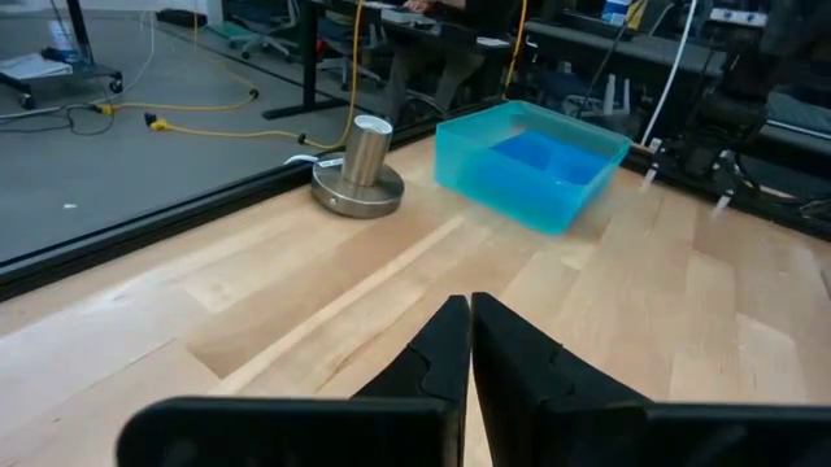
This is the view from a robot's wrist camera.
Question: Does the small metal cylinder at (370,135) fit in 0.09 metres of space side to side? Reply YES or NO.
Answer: YES

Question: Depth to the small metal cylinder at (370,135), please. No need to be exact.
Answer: Looks like 40 centimetres.

